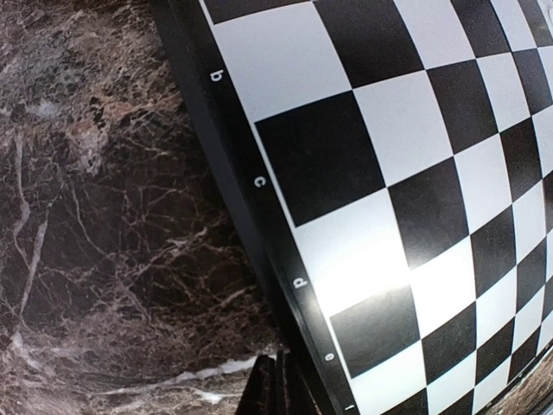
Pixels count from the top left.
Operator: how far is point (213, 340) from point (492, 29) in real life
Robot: 187 mm
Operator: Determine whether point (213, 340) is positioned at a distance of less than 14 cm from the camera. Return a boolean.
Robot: True
